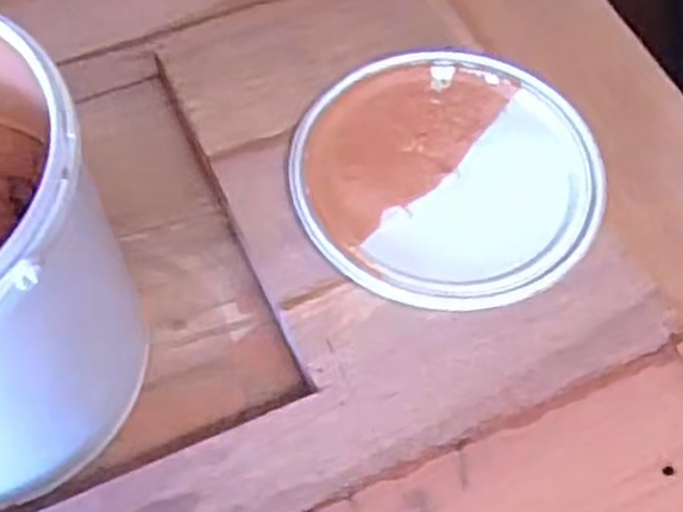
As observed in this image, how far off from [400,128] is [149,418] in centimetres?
22.5

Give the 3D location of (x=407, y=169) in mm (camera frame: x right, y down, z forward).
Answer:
(39, -51, 506)

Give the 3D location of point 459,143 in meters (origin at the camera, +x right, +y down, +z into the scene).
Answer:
(0.071, -0.068, 0.516)

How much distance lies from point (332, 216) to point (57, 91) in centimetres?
18.9

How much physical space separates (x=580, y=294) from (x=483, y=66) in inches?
6.45

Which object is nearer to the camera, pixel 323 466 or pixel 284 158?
pixel 323 466

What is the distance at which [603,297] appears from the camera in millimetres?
469

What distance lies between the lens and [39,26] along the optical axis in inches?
22.14

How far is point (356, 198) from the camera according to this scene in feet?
1.619

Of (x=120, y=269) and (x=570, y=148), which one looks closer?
(x=120, y=269)

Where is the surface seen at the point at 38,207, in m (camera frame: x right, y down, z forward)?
(-0.110, -0.018, 0.309)

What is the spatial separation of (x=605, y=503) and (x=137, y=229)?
30.6 centimetres

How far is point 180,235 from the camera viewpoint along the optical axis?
52.1 centimetres

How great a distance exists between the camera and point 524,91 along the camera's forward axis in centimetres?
53.0

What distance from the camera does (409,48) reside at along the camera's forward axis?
0.563m

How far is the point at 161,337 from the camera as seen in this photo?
490mm

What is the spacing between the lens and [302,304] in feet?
1.518

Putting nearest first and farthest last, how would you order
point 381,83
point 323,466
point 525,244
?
point 323,466 → point 525,244 → point 381,83

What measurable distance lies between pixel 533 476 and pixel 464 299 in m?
0.098

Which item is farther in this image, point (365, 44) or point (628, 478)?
point (365, 44)

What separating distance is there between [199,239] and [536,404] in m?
0.219

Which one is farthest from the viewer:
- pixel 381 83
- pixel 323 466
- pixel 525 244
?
pixel 381 83

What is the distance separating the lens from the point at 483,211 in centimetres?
49.1
